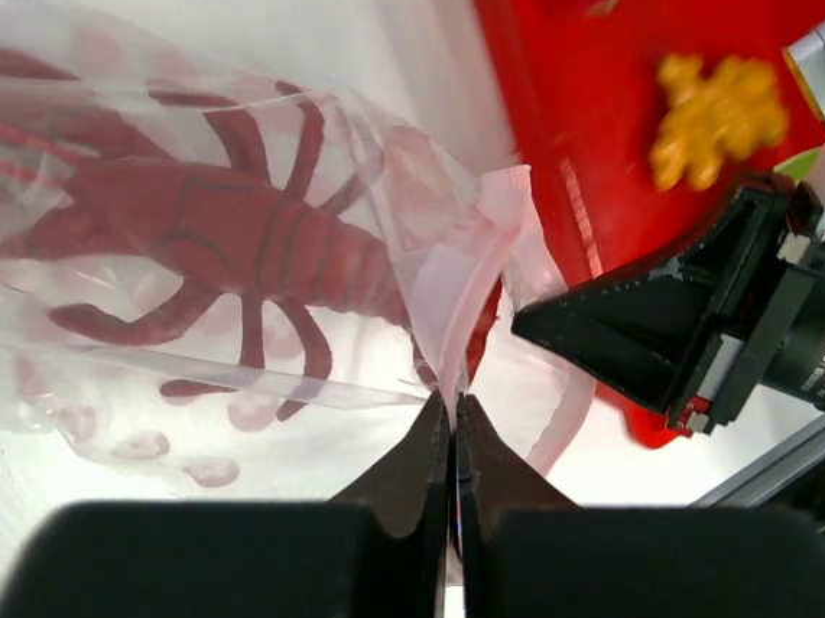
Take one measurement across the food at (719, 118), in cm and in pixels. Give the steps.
Physical span ≈ 8.7 cm
Edge pixels: (718, 176), (721, 61)
Span in the image = √((721 - 718)² + (176 - 61)²) = 115 px
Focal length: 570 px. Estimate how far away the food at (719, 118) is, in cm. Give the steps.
Depth = focal length × physical span / span in the image = 570 × 8.7 / 115 = 43.1 cm
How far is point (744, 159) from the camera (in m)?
0.46
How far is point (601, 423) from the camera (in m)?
0.47
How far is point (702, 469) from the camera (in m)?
0.53
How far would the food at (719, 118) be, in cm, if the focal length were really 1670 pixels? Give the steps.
Depth = focal length × physical span / span in the image = 1670 × 8.7 / 115 = 126.3 cm
